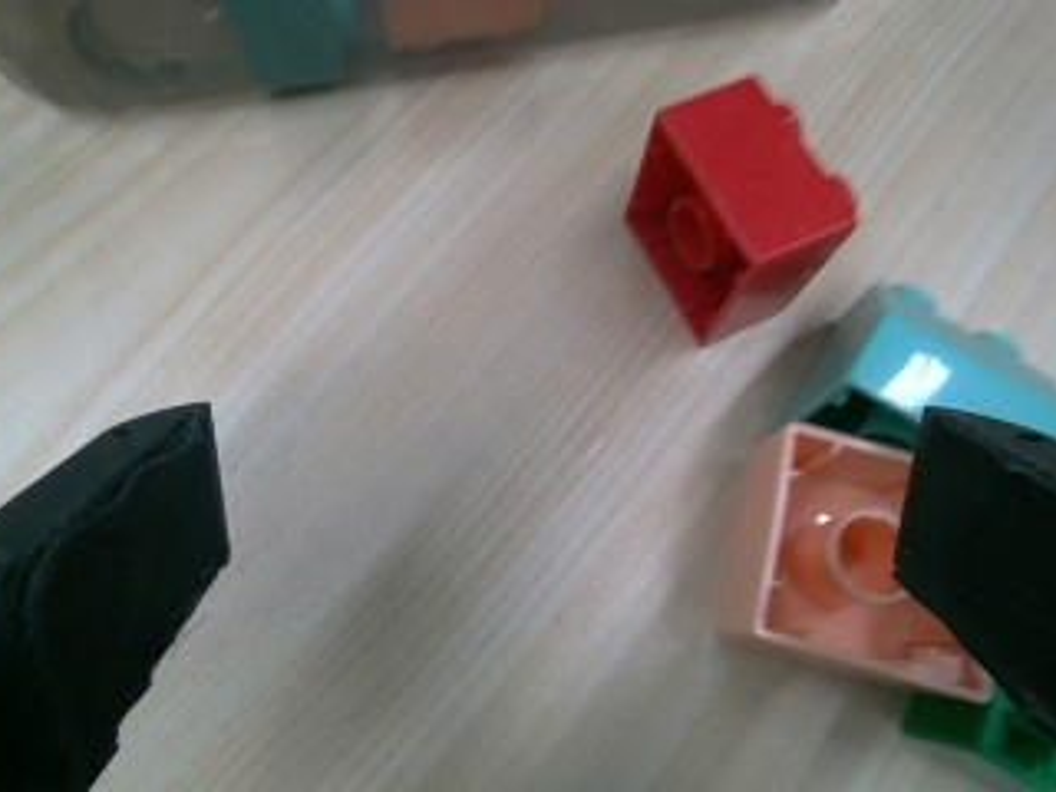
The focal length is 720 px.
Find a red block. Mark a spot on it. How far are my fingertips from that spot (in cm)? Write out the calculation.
Where the fingertips would meet: at (555, 444), depth ≈ 11.4 cm
Red block: at (740, 212), depth ≈ 11.1 cm
Ahead = object depth − fingertip depth = 11.1 − 11.4 = -0.3 cm
Right of the fingertips ≈ 2.9 cm
Down from the fingertips ≈ -3.6 cm
Straight-line distance = √(ahead² + right² + down²) = √((-0.3)² + 2.9² + (-3.6)²) = 4.6 cm
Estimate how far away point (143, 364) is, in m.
0.14
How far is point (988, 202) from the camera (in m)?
0.15
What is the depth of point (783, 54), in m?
0.16
